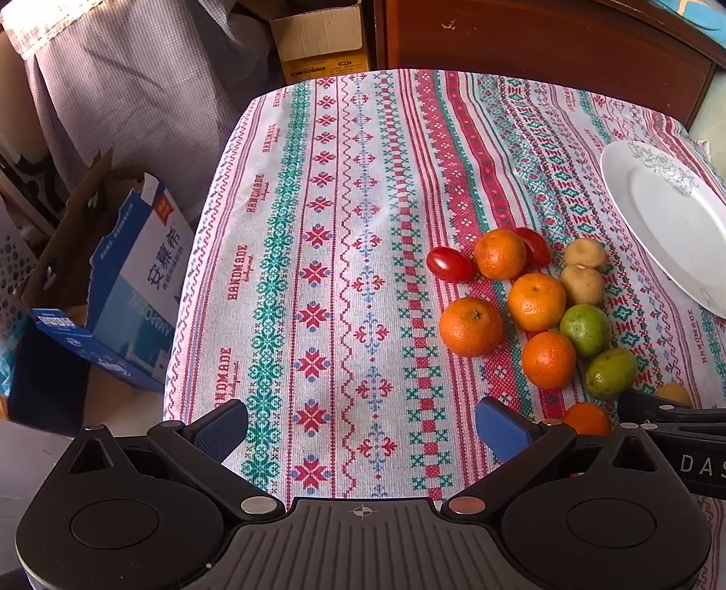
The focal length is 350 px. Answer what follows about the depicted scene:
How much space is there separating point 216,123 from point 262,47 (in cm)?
13.0

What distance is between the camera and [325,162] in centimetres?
27.1

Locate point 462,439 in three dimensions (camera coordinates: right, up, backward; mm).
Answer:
(49, -70, -159)

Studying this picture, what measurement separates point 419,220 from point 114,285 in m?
0.353

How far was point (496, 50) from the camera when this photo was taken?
0.981 feet

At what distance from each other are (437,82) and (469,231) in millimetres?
194

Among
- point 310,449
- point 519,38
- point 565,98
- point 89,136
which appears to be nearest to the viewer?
point 310,449

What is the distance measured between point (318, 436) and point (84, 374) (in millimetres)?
641

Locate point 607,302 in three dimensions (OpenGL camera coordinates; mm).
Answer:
(159, -2, -192)

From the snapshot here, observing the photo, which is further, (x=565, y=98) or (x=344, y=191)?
(x=565, y=98)

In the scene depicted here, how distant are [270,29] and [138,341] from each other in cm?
47.4

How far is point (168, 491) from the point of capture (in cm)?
5.6

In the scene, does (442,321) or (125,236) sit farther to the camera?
(125,236)

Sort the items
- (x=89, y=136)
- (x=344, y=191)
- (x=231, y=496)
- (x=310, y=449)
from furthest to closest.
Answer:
(x=89, y=136)
(x=344, y=191)
(x=310, y=449)
(x=231, y=496)

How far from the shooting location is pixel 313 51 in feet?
1.358

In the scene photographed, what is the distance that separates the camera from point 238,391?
177 millimetres

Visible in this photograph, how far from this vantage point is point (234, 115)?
434 mm

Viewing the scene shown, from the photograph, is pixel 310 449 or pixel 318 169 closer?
pixel 310 449

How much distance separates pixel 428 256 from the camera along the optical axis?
0.669 feet

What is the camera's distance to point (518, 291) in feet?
0.587

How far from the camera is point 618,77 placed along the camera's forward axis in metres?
0.285

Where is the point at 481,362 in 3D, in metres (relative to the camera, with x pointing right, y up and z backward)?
(0.064, -0.036, -0.180)

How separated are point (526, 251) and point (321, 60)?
43.7 cm
